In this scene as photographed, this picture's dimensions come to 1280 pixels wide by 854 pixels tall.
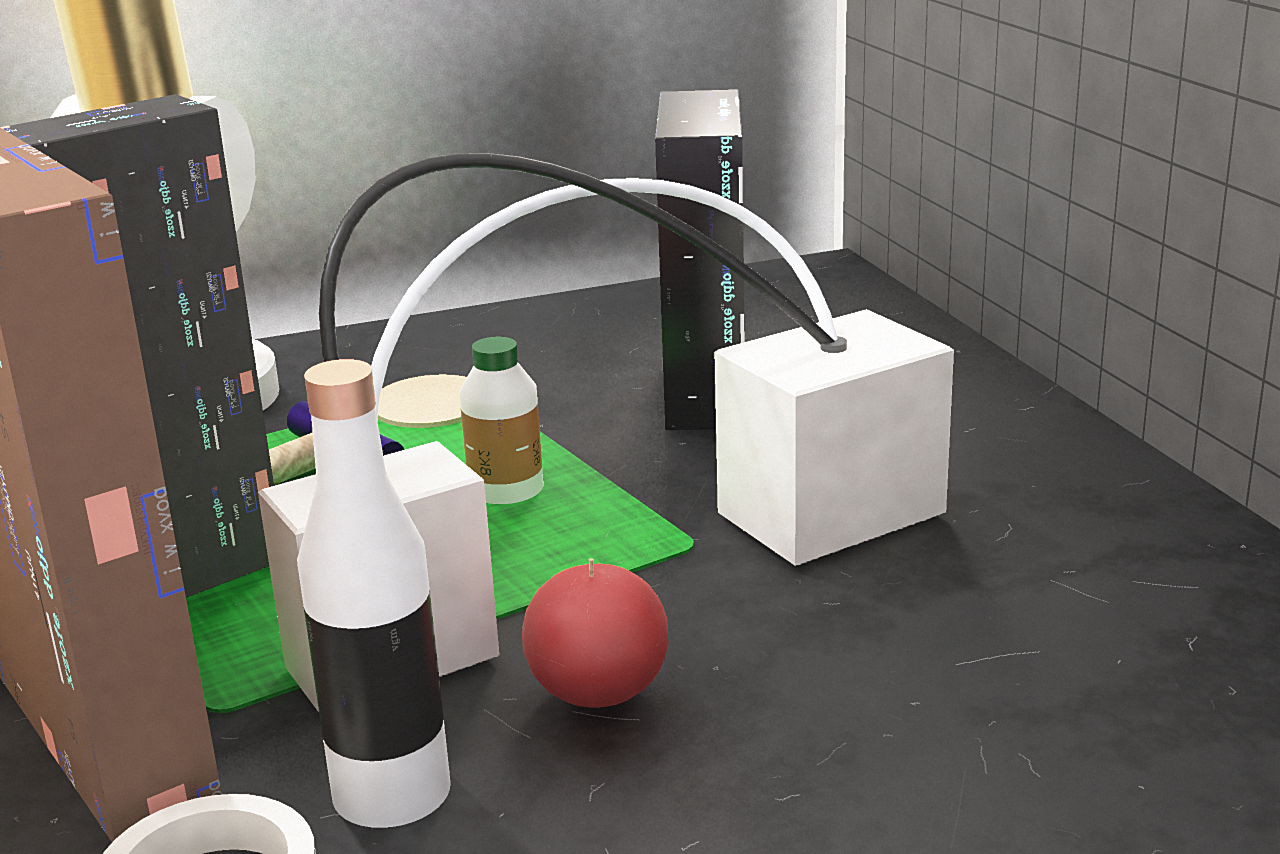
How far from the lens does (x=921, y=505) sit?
3.395 ft

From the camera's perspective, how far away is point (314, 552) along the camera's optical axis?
73.2 centimetres

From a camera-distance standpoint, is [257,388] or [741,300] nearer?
[257,388]

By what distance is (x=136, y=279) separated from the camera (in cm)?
90.5

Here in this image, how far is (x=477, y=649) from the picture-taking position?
2.965ft

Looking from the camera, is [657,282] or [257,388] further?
[657,282]

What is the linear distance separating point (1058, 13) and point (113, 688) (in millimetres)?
805

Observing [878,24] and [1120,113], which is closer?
[1120,113]

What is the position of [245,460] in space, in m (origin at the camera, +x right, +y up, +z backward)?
(-0.244, -0.021, -0.986)

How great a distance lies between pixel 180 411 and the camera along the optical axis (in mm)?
948

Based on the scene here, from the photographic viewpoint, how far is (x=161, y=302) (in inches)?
36.17

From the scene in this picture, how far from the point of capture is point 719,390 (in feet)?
3.346

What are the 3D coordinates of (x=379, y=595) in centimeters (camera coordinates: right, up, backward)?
(-12.0, -7.7, -73.2)

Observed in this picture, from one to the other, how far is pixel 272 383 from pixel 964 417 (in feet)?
1.765

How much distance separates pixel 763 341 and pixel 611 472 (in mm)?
173

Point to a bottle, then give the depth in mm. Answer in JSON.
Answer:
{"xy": [501, 423], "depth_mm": 1063}

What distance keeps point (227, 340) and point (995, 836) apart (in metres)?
0.522

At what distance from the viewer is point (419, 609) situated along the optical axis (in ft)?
2.466
